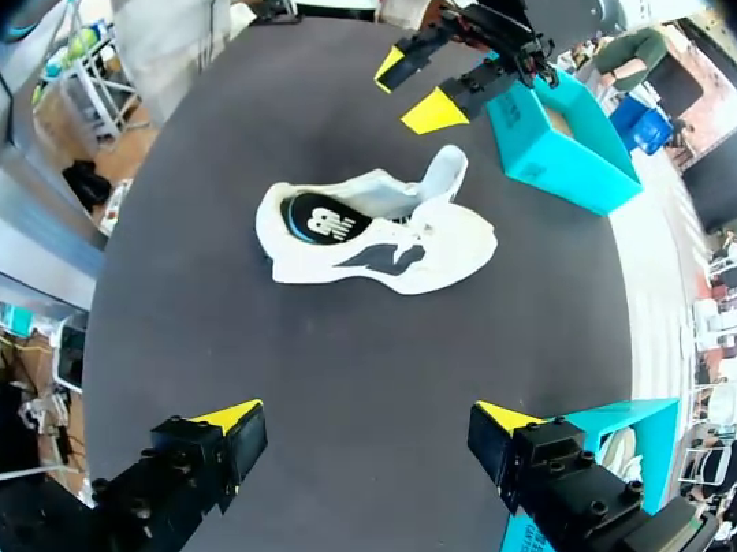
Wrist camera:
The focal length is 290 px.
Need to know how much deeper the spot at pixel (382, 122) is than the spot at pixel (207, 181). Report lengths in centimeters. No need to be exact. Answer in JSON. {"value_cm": 9}
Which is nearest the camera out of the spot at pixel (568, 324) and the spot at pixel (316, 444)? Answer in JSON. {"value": "spot at pixel (316, 444)"}
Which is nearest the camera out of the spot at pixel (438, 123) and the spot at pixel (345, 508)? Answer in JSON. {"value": "spot at pixel (438, 123)"}
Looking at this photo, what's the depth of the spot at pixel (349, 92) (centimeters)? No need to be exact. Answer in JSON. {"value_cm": 47}
